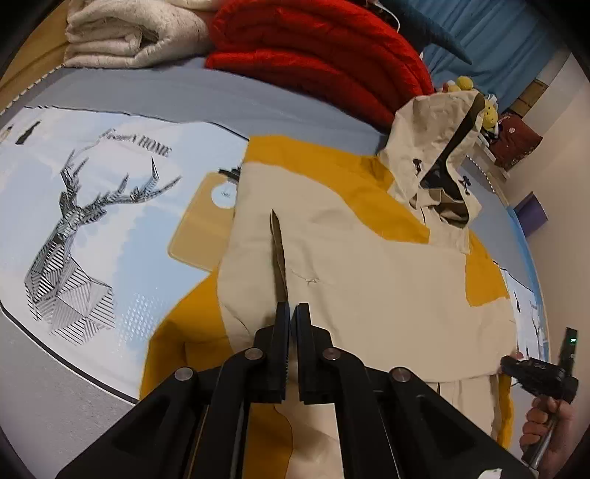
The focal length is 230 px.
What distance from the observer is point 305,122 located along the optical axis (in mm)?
356

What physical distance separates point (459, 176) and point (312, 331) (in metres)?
0.424

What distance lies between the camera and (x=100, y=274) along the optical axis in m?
0.140

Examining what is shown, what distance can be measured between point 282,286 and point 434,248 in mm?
230

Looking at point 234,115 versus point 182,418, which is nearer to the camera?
point 182,418

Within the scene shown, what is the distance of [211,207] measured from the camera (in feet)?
0.692

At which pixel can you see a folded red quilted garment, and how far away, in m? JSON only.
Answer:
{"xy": [320, 55], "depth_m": 0.339}

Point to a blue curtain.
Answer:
(497, 40)

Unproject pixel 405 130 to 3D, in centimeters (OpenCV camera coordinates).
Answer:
(21.1, -22.6, 34.8)

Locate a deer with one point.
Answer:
(70, 235)

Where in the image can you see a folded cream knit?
[136, 33]

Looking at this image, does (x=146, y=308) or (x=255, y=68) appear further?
(x=255, y=68)

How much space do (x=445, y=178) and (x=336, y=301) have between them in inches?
13.76

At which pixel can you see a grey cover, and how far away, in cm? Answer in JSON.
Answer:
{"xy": [184, 92], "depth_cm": 29.3}

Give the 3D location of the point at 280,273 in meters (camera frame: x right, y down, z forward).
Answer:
(-0.010, 0.017, 0.162)

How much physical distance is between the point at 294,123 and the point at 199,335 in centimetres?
34.6

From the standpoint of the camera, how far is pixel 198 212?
203 mm

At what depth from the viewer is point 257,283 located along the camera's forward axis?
15.6 cm

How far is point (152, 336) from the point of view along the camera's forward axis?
0.405 feet

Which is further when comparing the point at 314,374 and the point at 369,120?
the point at 369,120

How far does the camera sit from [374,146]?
41.2 centimetres

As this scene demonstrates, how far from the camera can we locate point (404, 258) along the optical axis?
237mm
